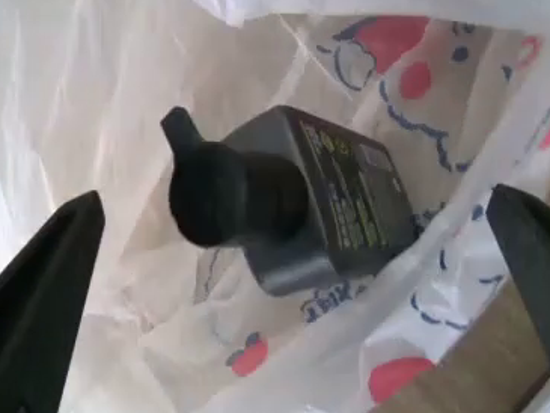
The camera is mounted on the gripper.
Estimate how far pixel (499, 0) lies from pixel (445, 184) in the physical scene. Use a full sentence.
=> The distance from pixel (445, 184) to pixel (499, 0) is 8.5 centimetres.
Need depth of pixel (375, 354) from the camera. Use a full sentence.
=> The depth of pixel (375, 354) is 15.9 centimetres.
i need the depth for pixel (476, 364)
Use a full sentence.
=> In camera coordinates, pixel (476, 364) has a depth of 22.6 centimetres.
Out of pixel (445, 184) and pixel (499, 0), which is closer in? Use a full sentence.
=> Looking at pixel (445, 184) and pixel (499, 0), the camera sits closer to pixel (499, 0).
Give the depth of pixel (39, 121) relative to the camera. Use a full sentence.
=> From where the picture was taken, pixel (39, 121) is about 24.3 centimetres away.
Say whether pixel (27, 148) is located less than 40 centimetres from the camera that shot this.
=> yes
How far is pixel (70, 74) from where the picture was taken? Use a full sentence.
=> In camera coordinates, pixel (70, 74) has a depth of 24.6 centimetres.
